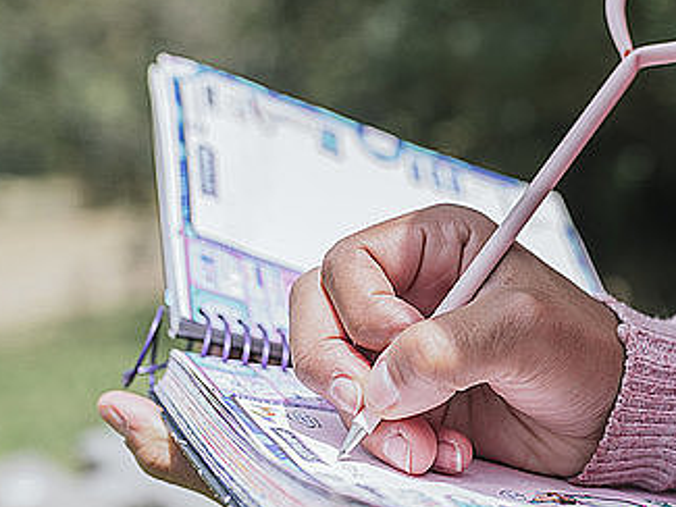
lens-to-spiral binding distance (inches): 26.1
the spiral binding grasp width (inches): 0.6
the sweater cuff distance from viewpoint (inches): 25.7
